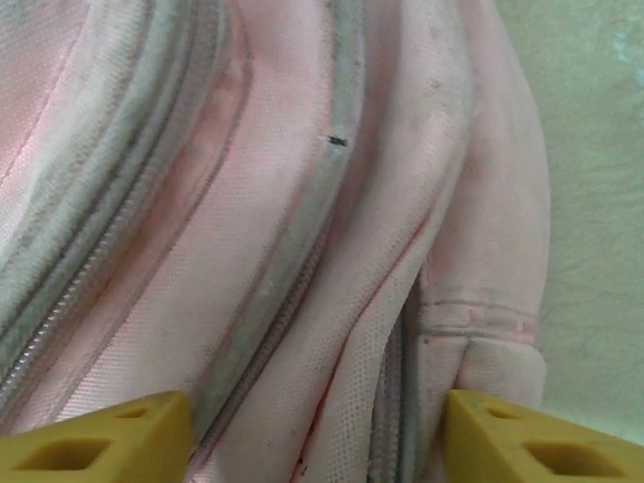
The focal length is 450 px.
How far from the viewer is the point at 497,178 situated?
100 millimetres

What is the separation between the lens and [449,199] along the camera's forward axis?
0.094 metres

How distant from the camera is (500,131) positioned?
103mm

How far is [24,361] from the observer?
8.4 centimetres

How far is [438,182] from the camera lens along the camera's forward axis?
92 mm

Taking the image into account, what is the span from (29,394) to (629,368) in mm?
152

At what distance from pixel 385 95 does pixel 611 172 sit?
0.262 feet

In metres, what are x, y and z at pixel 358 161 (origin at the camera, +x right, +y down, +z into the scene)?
(0.008, -0.018, 0.100)

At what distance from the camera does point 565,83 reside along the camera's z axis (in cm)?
14.0

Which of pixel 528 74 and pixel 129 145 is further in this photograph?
pixel 528 74

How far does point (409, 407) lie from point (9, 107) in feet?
0.371

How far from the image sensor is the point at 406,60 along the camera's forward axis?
0.099m

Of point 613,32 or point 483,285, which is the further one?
point 613,32

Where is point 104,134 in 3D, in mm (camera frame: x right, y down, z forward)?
(-41, -20, 84)

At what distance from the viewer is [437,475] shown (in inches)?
3.58

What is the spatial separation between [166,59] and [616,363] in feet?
0.460

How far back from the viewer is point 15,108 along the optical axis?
10.3cm

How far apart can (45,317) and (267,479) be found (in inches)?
2.15

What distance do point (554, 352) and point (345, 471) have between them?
8.0cm

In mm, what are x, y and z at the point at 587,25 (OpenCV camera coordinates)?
(84, -68, 141)

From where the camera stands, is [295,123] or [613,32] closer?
[295,123]
